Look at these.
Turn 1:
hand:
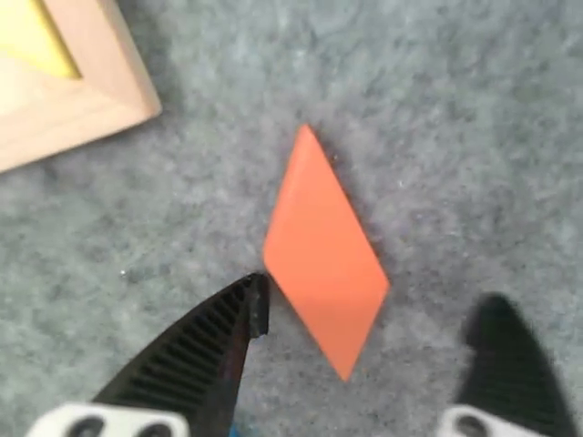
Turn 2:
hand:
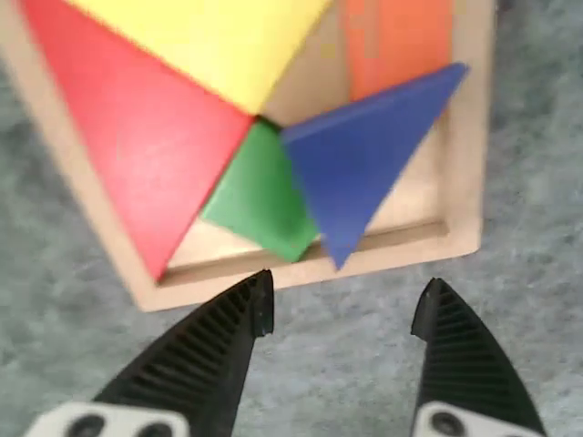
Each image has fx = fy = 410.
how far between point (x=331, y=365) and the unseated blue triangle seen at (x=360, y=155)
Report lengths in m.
I get 0.110 meters.
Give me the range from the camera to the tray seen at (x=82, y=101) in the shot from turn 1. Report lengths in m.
Close to 0.083 meters.
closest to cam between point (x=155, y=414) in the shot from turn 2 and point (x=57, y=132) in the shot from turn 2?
The closer one is point (x=155, y=414) in the shot from turn 2.
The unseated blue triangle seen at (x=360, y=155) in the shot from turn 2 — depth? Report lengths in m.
Maybe 0.107 meters.
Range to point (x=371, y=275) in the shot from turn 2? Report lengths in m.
Depth: 0.155 meters.
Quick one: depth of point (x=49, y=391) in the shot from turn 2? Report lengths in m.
The depth is 0.187 meters.
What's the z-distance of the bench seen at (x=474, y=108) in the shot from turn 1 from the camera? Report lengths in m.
The bench seen at (x=474, y=108) in the shot from turn 1 sits about 0.098 meters away.
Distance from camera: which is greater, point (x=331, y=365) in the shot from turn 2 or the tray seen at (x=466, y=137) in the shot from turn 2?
I'd go with point (x=331, y=365) in the shot from turn 2.
